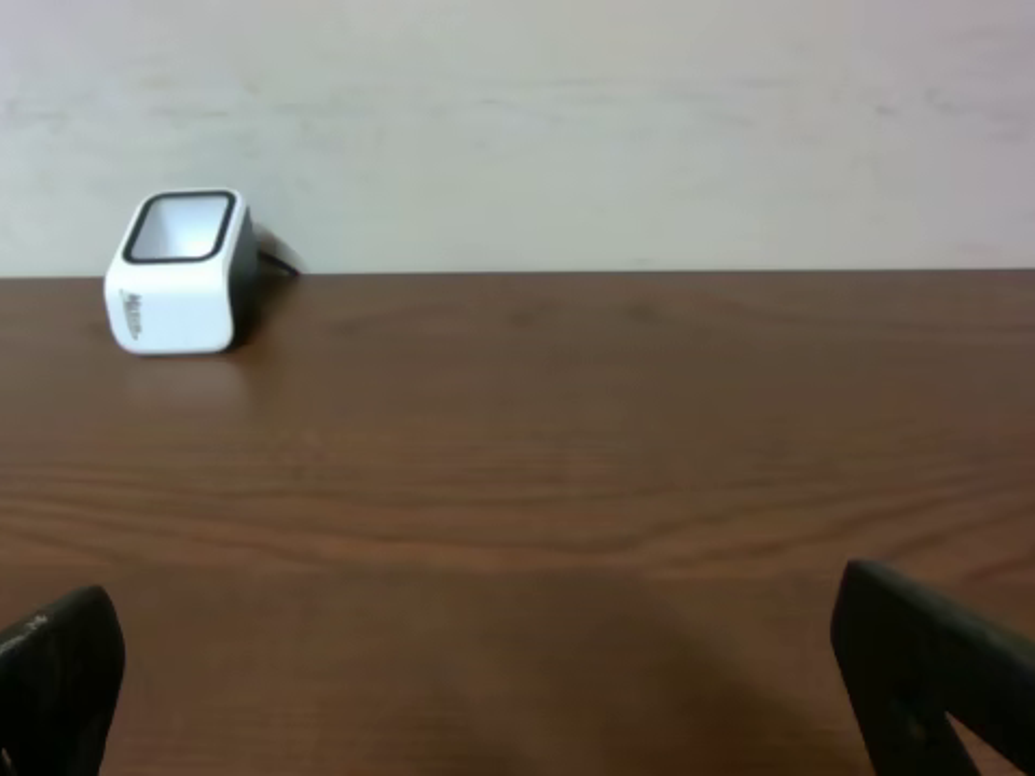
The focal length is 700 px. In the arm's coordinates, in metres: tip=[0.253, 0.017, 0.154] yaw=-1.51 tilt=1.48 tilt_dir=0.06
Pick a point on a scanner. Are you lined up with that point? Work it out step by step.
Scanner: at (182, 272)
Where the gripper would land if lowered vertically: below the picture
Gap right in the picture ≈ -0.196 m
Gap up in the picture ≈ 0.385 m
Picture right, in the arm's axes = (cos(yaw), sin(yaw)) = (cos(-1.51), sin(-1.51)) = (0.061, -0.998)
Picture up, in the arm's axes = (-sin(yaw), cos(yaw)) = (0.998, 0.061)
Move = gap right · picture right + gap up · picture up = -0.196 · (0.061, -0.998) + 0.385 · (0.998, 0.061) = (0.372, 0.219) m
Target = tip + move = (0.253, 0.017) + (0.372, 0.219) = (0.625, 0.236) m
Distance to move = √(0.372² + 0.219²) = 0.432 m
Lined up (within 0.02 m)? 0.432 ≥ 0.02, so no
